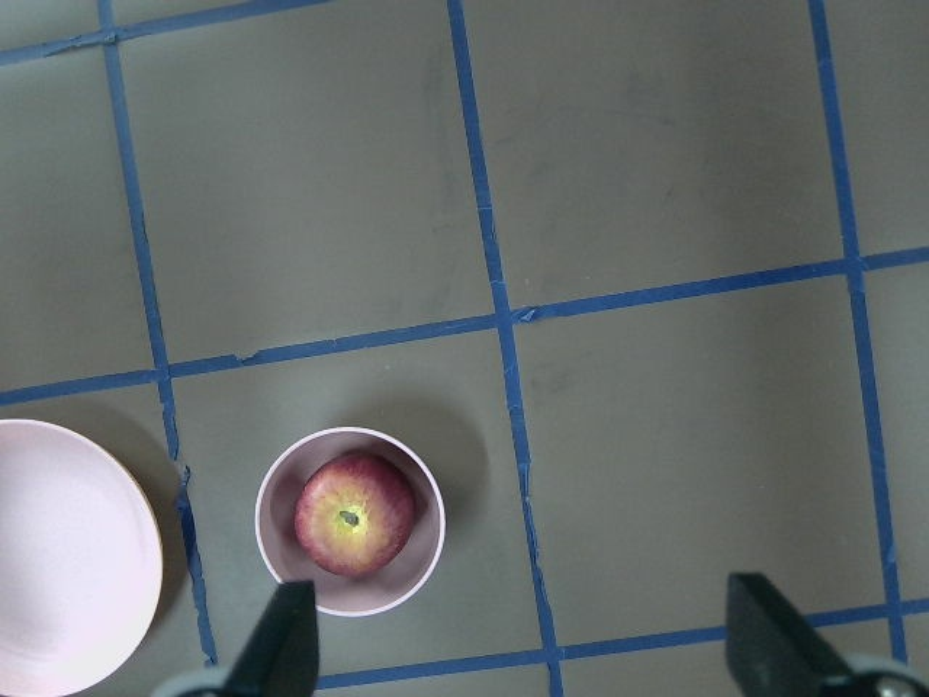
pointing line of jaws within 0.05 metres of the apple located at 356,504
No
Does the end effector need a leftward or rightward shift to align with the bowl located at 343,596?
Left
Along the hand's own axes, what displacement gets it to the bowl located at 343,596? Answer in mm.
Left: 95 millimetres, down: 129 millimetres, forward: 262 millimetres
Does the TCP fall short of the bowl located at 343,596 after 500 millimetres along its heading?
No
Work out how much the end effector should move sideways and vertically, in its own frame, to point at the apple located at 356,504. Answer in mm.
Left: 81 millimetres, down: 61 millimetres
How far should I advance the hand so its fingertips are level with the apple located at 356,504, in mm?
241 millimetres
